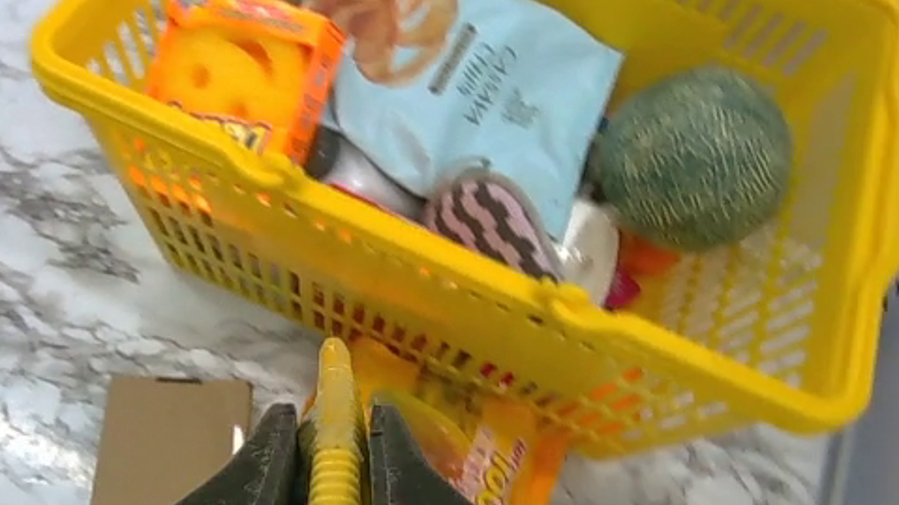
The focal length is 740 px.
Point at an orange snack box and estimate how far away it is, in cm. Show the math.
Location: (246, 61)
Edge pixels: (160, 38), (327, 95)
Size in pixels = sqrt((327 - 160)**2 + (95 - 38)**2) = 176 px
Physical size ~ 11.0 cm
Depth = focal length * physical size / size in pixels = 740 * 11.0 / 176 = 46.2 cm
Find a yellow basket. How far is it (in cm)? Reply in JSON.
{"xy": [761, 329], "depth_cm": 43.5}
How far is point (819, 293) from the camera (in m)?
0.394
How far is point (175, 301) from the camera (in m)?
0.580
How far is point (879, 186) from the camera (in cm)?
40.0
